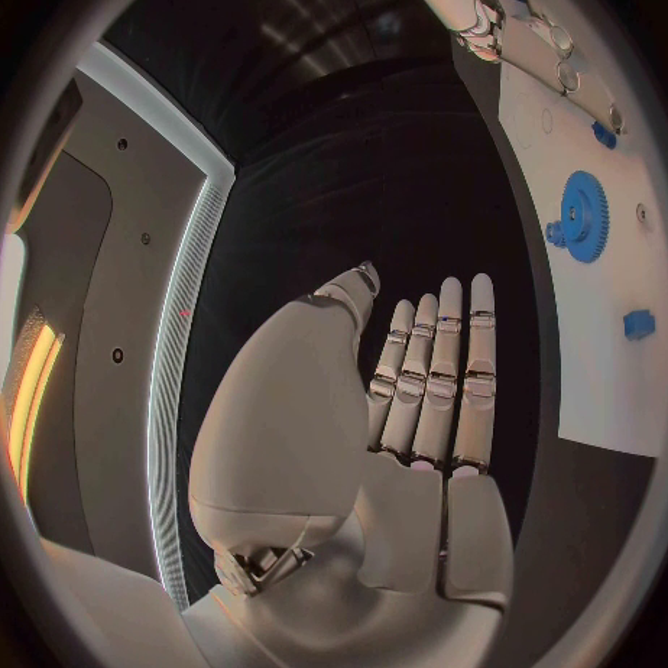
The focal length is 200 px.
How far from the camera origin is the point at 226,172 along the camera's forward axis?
4.503 ft

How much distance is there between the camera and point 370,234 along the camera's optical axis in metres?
0.663

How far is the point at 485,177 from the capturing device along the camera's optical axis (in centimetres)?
49.5

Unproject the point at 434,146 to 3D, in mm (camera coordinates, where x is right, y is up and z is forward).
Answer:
(406, 618, 604)

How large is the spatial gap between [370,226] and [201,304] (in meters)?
1.167

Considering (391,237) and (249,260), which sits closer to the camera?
(391,237)

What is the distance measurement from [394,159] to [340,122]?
497mm

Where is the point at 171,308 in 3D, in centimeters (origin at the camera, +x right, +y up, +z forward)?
(-112.4, 14.3, 108.9)

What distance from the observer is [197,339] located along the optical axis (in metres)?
1.120

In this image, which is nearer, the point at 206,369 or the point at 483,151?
the point at 483,151

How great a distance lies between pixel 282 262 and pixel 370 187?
1.500ft

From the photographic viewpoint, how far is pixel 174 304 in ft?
3.626

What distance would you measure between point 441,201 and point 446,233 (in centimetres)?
11.1

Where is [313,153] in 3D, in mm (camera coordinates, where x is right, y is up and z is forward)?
(-123, 808, 929)

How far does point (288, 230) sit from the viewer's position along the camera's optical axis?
2.866 feet

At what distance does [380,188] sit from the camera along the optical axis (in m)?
0.679

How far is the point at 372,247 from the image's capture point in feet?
2.133

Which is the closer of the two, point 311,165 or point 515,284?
point 515,284

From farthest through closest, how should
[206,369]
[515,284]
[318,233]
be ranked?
[206,369] > [318,233] > [515,284]

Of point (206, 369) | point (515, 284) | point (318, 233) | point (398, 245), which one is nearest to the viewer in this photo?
point (515, 284)

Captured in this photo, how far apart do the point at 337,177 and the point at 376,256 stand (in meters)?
0.423

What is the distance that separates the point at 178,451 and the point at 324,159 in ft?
5.768

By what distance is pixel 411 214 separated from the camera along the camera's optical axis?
0.604 meters
